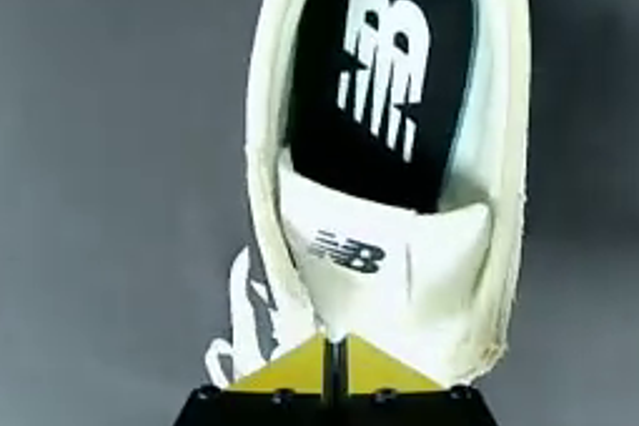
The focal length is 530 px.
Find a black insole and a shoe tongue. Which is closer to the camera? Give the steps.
Black insole: pixel (387, 16), depth ≈ 17.2 cm
Shoe tongue: pixel (382, 266), depth ≈ 12.4 cm
Depths: 12.4 < 17.2
Answer: shoe tongue
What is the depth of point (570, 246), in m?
0.222
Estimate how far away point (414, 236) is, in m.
0.121
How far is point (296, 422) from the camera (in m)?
0.071
